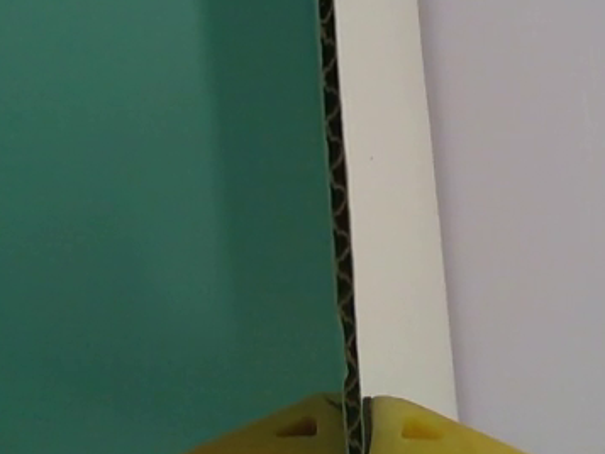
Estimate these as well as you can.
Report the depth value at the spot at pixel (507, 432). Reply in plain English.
From where the picture was taken, the spot at pixel (507, 432) is about 0.542 meters away.

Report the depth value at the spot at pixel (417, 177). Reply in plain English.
From where the picture was taken, the spot at pixel (417, 177) is about 0.493 meters away.

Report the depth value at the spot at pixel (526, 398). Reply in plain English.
From where the picture was taken, the spot at pixel (526, 398) is about 0.524 meters away.

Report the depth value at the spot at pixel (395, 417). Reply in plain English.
From where the picture was taken, the spot at pixel (395, 417) is about 0.085 meters away.

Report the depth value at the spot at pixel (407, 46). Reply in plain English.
From where the picture was taken, the spot at pixel (407, 46) is about 0.479 meters away.

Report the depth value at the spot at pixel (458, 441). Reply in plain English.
From where the picture was taken, the spot at pixel (458, 441) is about 0.078 meters away.

